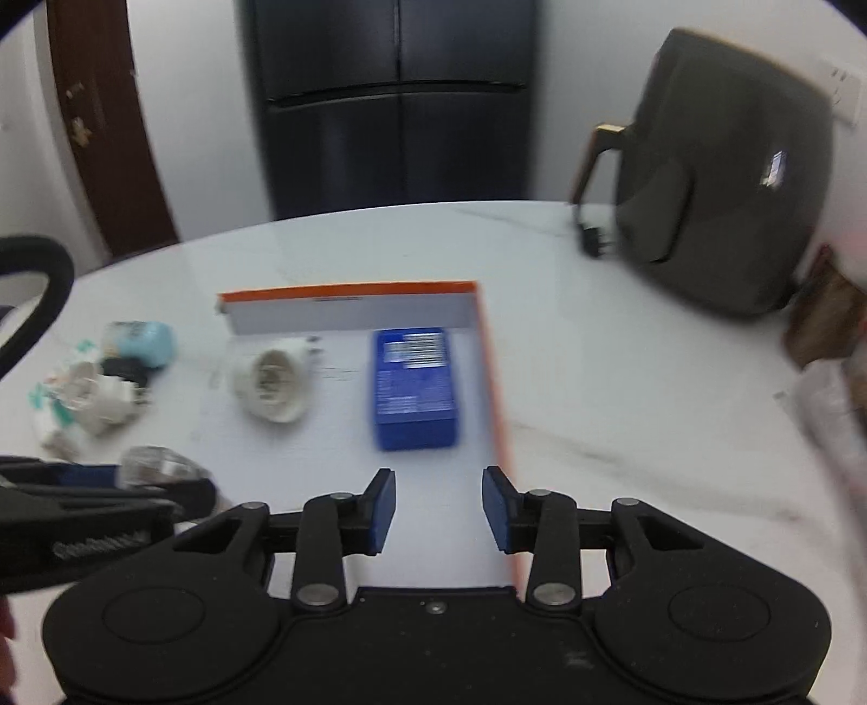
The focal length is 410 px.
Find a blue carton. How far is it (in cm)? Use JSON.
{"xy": [413, 388], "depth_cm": 26.6}
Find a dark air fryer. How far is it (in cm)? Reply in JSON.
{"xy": [724, 177], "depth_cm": 27.5}
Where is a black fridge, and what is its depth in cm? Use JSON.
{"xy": [380, 101], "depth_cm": 99.6}
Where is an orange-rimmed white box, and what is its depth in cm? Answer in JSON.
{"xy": [440, 542], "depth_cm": 23.0}
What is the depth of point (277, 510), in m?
0.240
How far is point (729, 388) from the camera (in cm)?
31.2
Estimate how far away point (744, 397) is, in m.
0.304
